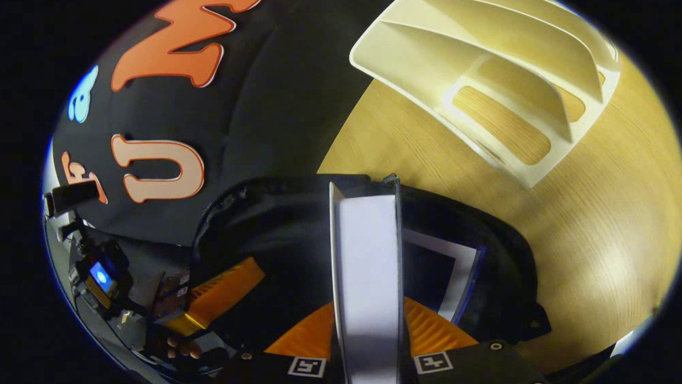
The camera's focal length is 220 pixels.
Q: Which of the two, the book at [366, 285] or the open schoolbag at [502, 264], is further from the camera?
A: The open schoolbag.
Q: camera to pixel [344, 92] distance pls
A: About 0.519 metres.
Q: How long would a straight line from the book at [366, 285] to the open schoolbag at [502, 264] be?
A: About 0.186 metres.
Q: How far apart, point to point, are pixel [394, 141] and pixel [191, 225]?
A: About 0.762 metres.
Q: Compute the depth of pixel [387, 332] in camera coordinates.
A: About 0.088 metres.
Q: Could you check if pixel [429, 358] is closer to the camera than 0.1 metres?
A: Yep.
Q: What's the camera depth reading for pixel [487, 283]?
A: About 0.186 metres.
Q: Say the depth of pixel [191, 225].
A: About 0.675 metres.
